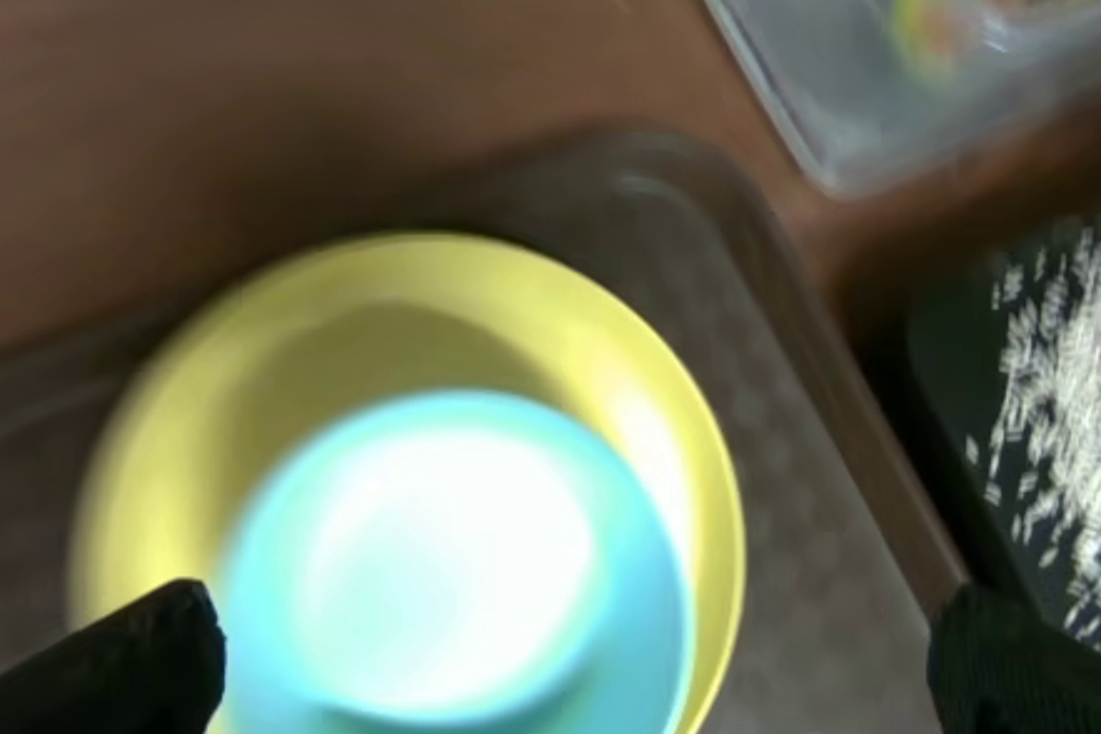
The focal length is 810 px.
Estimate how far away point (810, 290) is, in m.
0.280
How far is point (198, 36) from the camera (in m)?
0.282
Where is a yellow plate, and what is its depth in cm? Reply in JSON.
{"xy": [393, 315], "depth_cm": 25.8}
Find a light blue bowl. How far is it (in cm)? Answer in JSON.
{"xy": [458, 615], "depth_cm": 24.3}
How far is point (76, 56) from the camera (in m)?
0.274
